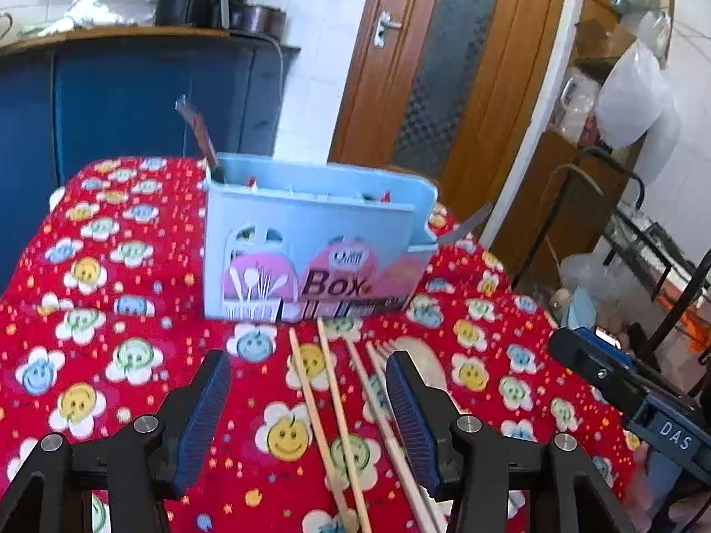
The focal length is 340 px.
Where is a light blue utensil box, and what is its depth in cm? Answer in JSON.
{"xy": [313, 244], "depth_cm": 23.0}
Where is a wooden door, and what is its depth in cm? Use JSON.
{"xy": [451, 55], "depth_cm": 120.4}
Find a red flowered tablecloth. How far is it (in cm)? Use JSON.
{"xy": [109, 332], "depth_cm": 21.6}
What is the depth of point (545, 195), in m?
1.080
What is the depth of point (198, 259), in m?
0.308
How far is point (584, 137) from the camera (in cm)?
84.6
